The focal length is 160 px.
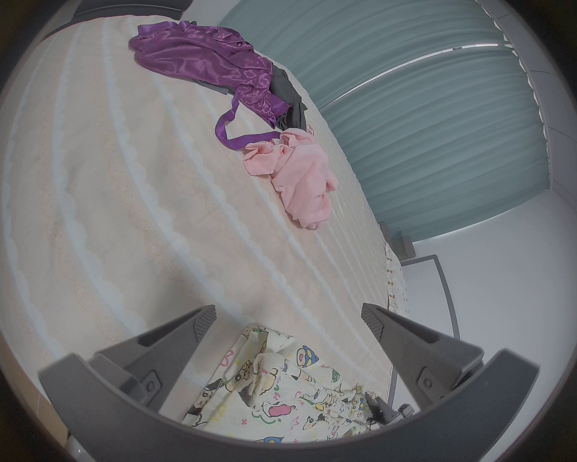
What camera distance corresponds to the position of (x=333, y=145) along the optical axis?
832 mm

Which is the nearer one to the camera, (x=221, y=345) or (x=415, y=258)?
(x=221, y=345)

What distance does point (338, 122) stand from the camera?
3.830 feet

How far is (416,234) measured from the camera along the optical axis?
1.440m

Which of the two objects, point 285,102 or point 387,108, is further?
point 387,108

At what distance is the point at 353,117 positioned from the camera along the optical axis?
3.577 ft

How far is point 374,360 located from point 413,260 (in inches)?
49.28

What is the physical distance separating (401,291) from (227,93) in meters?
1.220

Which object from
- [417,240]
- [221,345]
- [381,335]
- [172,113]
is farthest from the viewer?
[417,240]

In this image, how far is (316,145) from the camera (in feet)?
0.921

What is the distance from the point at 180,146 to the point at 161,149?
0.025 m

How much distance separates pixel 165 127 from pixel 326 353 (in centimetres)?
44.6

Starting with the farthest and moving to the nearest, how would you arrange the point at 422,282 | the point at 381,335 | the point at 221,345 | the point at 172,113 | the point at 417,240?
1. the point at 417,240
2. the point at 422,282
3. the point at 172,113
4. the point at 221,345
5. the point at 381,335

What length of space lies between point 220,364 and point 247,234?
0.514 ft

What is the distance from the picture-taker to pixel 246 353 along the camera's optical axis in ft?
0.452

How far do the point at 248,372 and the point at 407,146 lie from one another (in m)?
1.656

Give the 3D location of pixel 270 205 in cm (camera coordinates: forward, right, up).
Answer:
(25.5, -2.9, 4.2)

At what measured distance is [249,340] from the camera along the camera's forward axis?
14.8 cm

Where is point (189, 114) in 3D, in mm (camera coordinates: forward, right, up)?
(174, -146, 173)

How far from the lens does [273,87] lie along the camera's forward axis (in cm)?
29.3

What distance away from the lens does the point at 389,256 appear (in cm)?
101.6

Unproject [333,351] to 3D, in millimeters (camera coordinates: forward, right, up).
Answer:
(267, 96, -250)

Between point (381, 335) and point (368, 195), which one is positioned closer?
point (381, 335)
